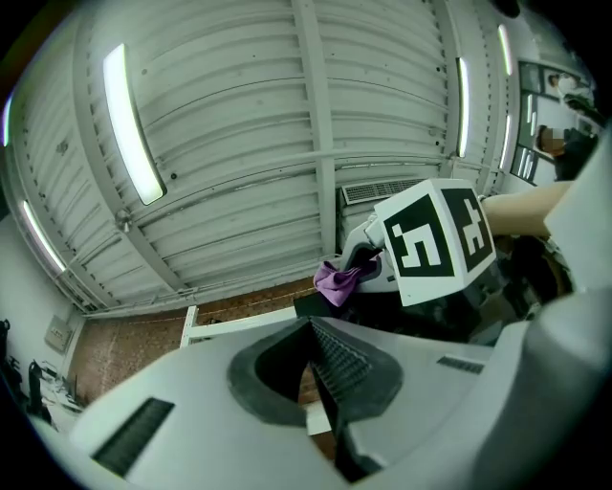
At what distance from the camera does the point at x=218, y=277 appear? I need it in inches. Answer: 66.5 in.
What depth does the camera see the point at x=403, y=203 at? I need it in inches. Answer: 3.8 in.
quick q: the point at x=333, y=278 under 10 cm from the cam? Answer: No.
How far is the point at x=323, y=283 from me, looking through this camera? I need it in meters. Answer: 0.231 m.
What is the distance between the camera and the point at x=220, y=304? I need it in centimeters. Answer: 136.8 cm.
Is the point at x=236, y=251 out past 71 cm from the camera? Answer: Yes.
